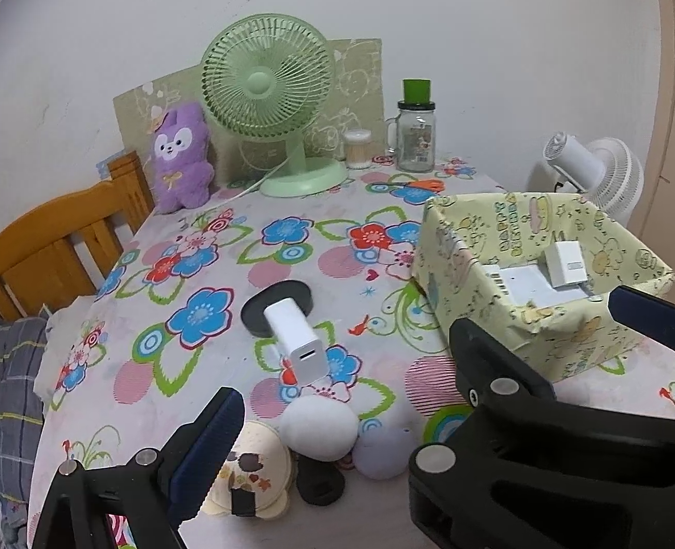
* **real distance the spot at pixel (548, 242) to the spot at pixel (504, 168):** 57.8 cm.
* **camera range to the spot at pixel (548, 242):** 29.4 cm.
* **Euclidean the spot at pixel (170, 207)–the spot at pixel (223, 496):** 56.8 cm.
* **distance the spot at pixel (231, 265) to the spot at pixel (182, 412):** 20.8 cm.
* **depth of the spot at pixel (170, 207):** 57.9 cm.
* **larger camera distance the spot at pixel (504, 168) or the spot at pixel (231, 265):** The spot at pixel (504, 168).
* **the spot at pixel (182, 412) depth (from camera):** 23.2 cm.
